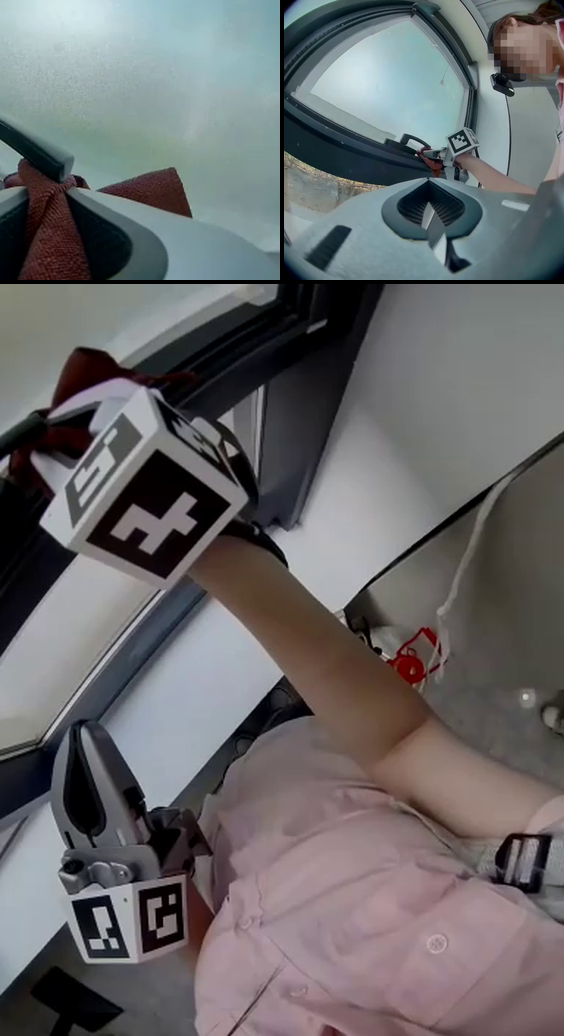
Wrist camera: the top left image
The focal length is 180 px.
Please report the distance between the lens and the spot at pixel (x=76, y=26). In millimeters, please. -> 108 mm
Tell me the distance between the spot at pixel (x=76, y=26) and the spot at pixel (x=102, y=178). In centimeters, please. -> 11.4 cm
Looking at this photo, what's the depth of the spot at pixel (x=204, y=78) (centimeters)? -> 12.7 cm
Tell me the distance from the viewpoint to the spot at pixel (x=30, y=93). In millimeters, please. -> 113 mm
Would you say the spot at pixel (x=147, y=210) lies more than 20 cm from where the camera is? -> No
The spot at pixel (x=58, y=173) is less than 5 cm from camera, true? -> No
